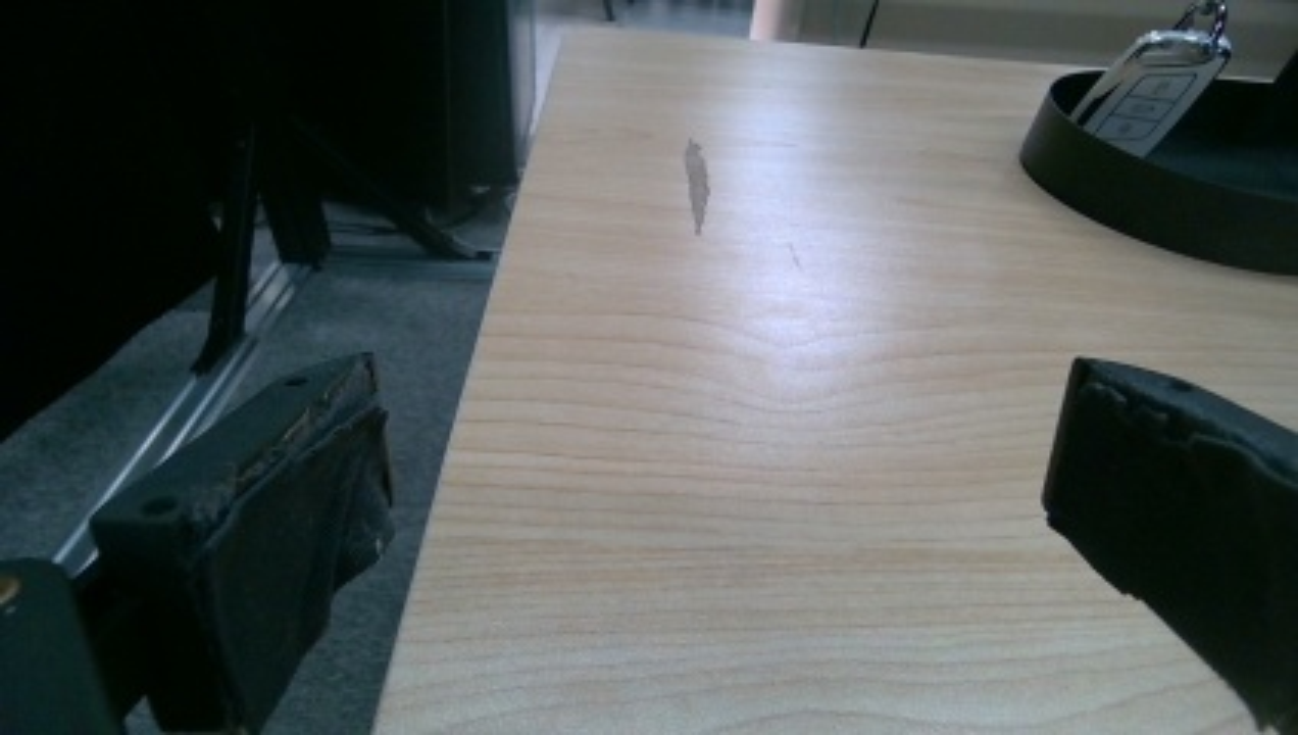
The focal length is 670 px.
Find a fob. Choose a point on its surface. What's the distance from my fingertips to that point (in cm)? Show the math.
Where the fingertips would meet: at (708, 379), depth ≈ 11.2 cm
Fob: at (1164, 68), depth ≈ 28.3 cm
Forward = object depth - fingertip depth = 28.3 - 11.2 = 17.1 cm
Right of the fingertips ≈ 21.1 cm
Down from the fingertips ≈ -13.0 cm
Straight-line distance = √(forward² + right² + down²) = √(17.1² + 21.1² + (-13.0)²) = 30.1 cm
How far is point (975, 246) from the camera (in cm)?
26.5
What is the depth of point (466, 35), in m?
1.212
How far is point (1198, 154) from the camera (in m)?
0.357
